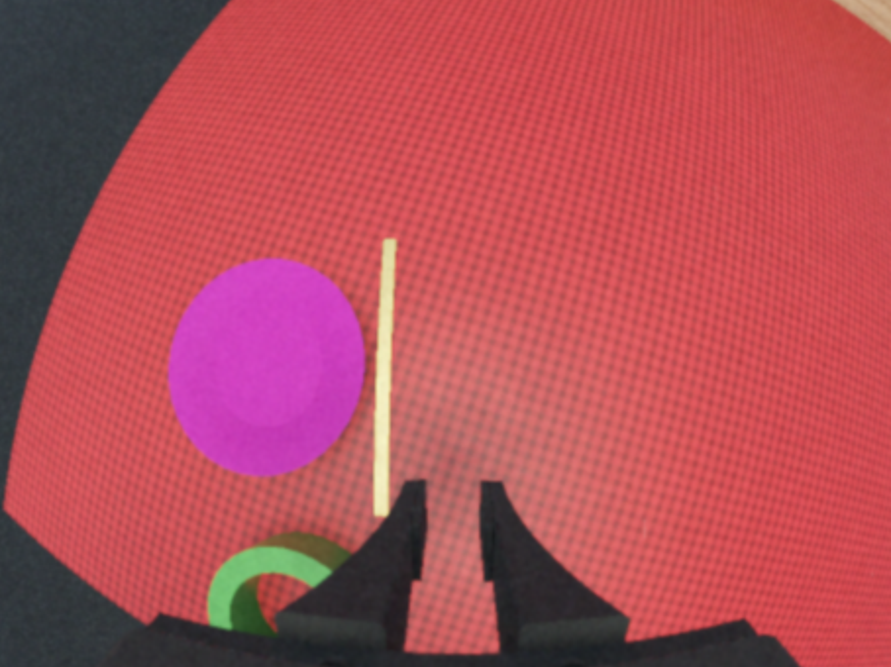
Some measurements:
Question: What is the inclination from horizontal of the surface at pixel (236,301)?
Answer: About 27 deg.

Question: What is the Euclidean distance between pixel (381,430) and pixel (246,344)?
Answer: About 11.9 cm.

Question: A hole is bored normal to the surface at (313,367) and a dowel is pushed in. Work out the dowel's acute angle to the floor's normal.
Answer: About 2 deg.

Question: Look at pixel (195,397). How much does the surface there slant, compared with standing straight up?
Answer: About 63 deg.

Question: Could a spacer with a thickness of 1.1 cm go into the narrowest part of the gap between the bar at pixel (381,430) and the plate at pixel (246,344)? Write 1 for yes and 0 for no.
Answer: 1

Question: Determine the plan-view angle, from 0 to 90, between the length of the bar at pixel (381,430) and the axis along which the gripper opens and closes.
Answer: About 90 deg.

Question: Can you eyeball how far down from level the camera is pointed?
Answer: About 78 deg.

